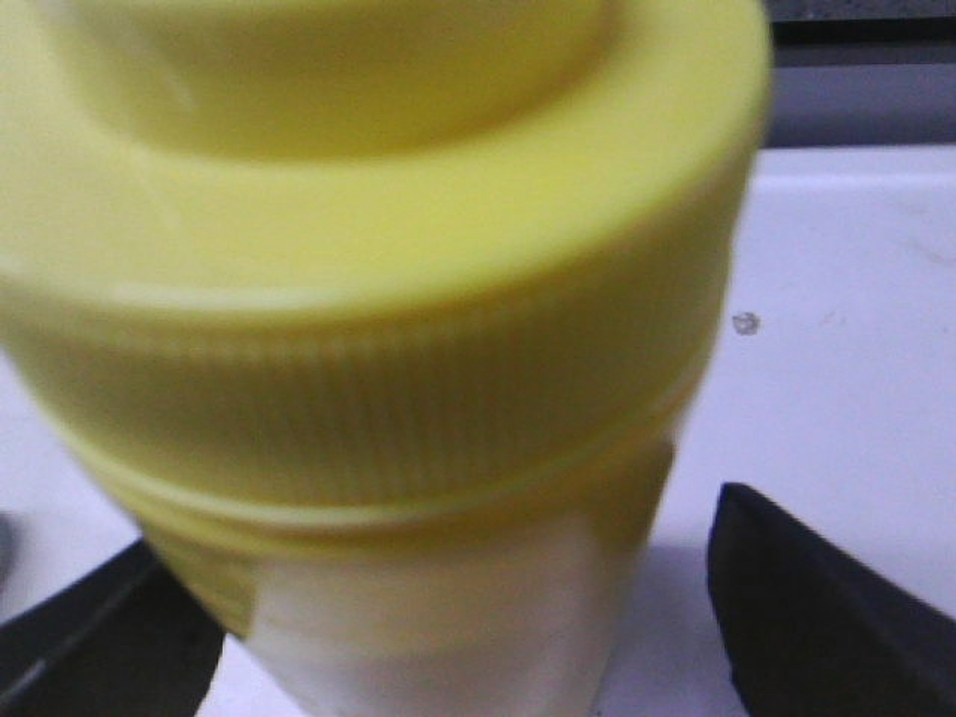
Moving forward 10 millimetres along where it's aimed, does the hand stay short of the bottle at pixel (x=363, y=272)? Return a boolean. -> True
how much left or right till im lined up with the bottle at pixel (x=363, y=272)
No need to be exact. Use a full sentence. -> The lateral move that lines the hand up with the bottle at pixel (x=363, y=272) is 0.02 metres to the left.
